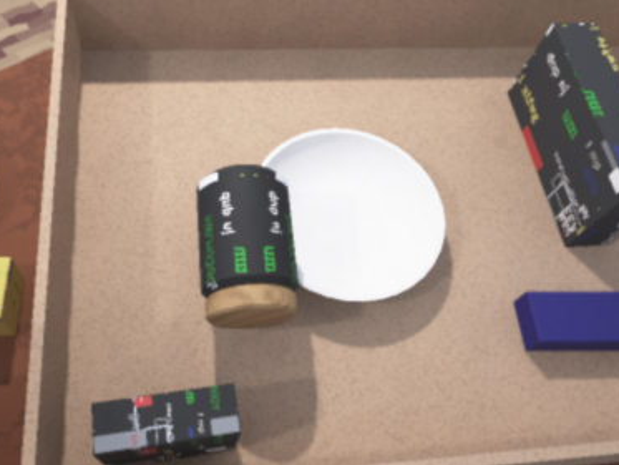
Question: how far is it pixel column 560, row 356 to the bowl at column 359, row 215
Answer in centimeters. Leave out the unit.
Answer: 18.6

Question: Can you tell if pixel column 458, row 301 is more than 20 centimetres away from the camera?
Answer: Yes

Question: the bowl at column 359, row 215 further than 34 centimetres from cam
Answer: Yes

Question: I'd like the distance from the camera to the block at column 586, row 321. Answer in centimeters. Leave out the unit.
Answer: 46.9

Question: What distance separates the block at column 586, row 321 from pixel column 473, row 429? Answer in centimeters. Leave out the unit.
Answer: 11.9

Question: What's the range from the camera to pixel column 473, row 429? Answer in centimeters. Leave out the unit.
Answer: 44.1

